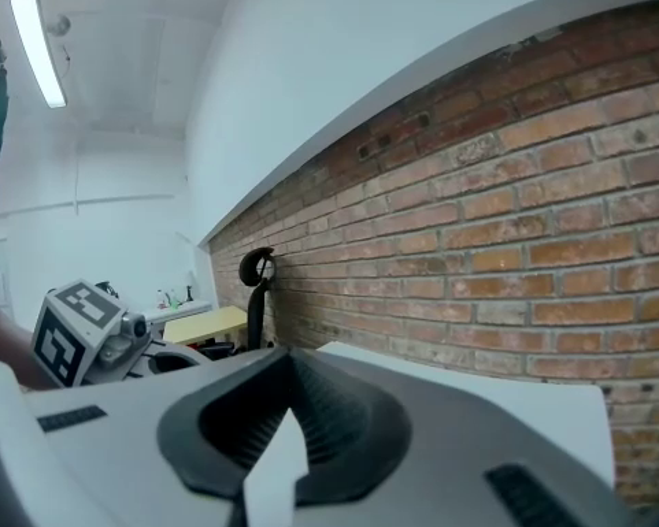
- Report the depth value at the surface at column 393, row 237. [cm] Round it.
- 53 cm
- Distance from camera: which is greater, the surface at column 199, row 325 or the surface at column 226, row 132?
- the surface at column 199, row 325
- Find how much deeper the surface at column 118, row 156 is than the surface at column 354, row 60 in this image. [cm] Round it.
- 107 cm
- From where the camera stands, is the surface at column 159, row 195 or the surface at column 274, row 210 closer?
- the surface at column 274, row 210
